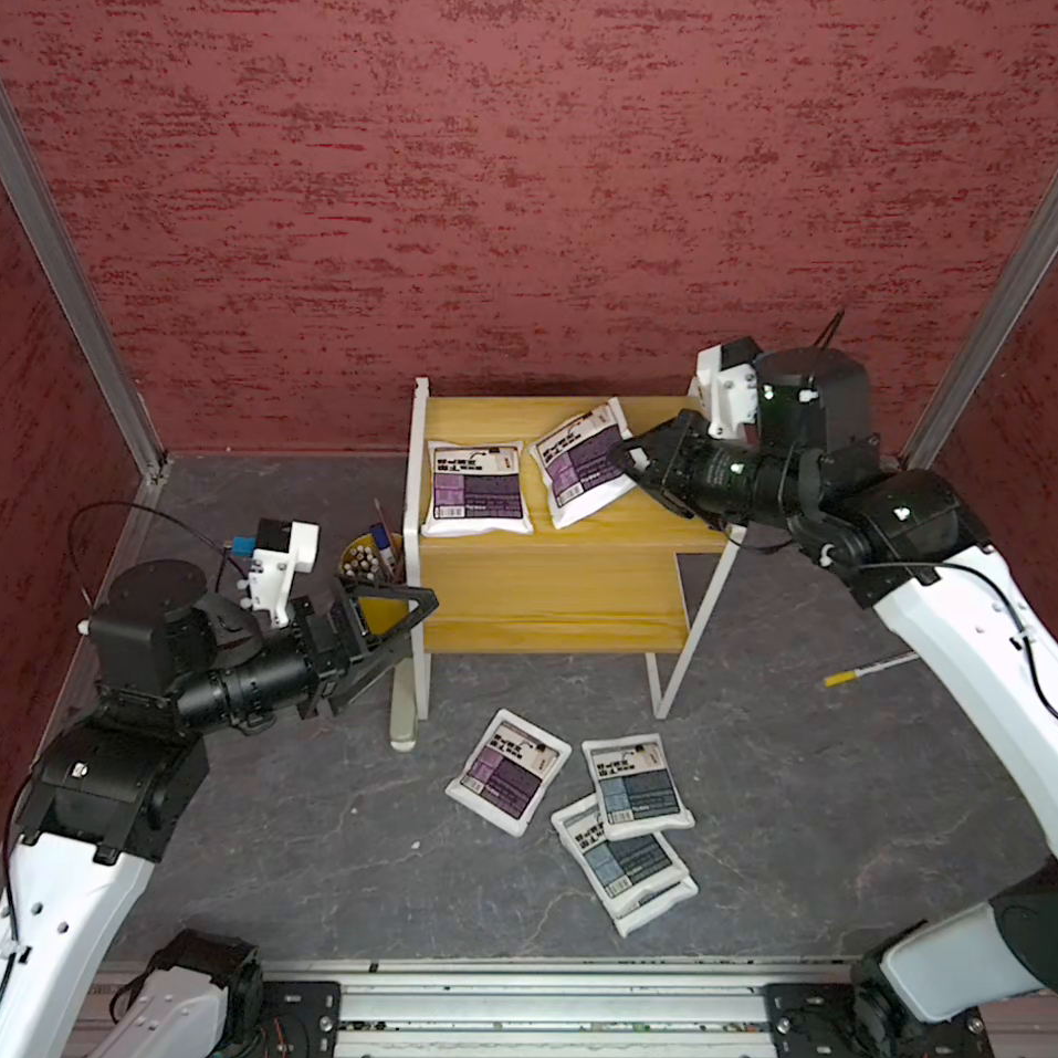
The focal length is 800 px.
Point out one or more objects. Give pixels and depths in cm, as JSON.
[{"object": "beige eraser case", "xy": [404, 694], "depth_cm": 93.2}]
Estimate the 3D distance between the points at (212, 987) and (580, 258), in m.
0.864
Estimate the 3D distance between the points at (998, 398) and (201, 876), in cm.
115.5
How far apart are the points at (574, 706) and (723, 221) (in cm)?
61.6
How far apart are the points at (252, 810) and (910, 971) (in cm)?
65.3
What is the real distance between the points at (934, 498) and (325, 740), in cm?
70.4
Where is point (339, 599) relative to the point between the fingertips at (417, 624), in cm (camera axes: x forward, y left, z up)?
-8.7, 4.4, 2.6
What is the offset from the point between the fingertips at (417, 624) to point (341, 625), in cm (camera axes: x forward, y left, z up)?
-9.4, 4.2, 1.0
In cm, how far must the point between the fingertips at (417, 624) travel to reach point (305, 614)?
10.4
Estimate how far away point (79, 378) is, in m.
1.075
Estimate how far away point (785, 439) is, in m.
0.531
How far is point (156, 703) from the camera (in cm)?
48.8
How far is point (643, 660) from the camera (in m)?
1.012
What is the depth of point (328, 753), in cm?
92.4
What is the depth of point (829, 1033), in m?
0.750
